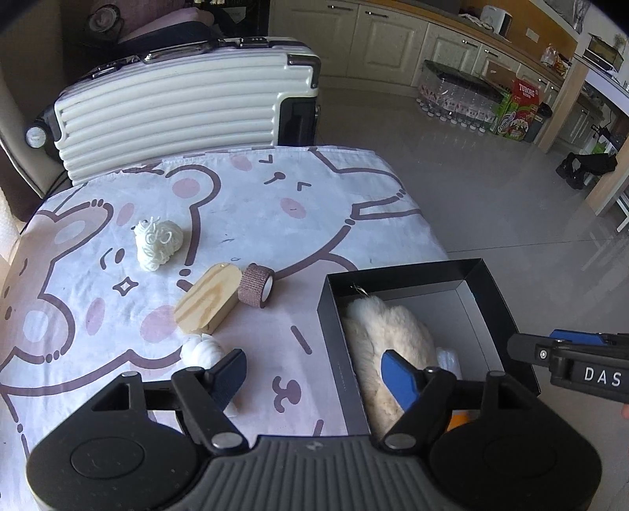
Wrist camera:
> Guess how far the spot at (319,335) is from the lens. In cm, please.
31cm
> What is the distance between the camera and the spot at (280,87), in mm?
393mm
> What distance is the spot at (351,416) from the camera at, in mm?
236mm
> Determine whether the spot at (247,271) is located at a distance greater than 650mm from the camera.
no
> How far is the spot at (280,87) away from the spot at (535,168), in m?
1.40m
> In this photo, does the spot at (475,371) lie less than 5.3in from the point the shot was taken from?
no
